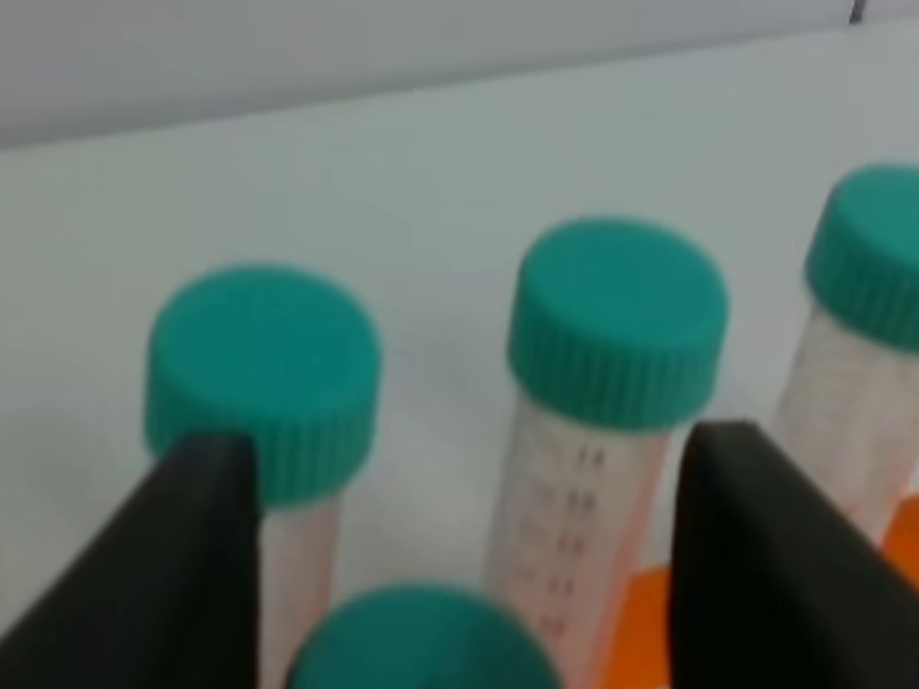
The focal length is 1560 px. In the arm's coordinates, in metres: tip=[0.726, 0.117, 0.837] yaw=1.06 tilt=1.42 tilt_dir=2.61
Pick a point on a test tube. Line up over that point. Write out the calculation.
Test tube: at (424, 677)
Where the gripper would land: below the picture
Offset right in the picture ≈ -0.006 m
Offset up in the picture ≈ -0.028 m (measured parallel to the ground, though from here the point appears above the landing spot)
Picture right, in the arm's axes = (cos(yaw), sin(yaw)) = (cos(1.06), sin(1.06)) = (0.489, 0.872)
Picture up, in the arm's axes = (-sin(yaw), cos(yaw)) = (-0.872, 0.489)
Move = offset right · picture right + offset up · picture up = -0.006 · (0.489, 0.872) + (-0.028) · (-0.872, 0.489) = (0.021, -0.019) m
Goal = tip + move = (0.726, 0.117) + (0.021, -0.019) = (0.747, 0.098) m
Length of the move = √(0.021² + (-0.019)²) = 0.028 m
Already lined up (within 0.02 m)? 0.028 ≥ 0.02, so no
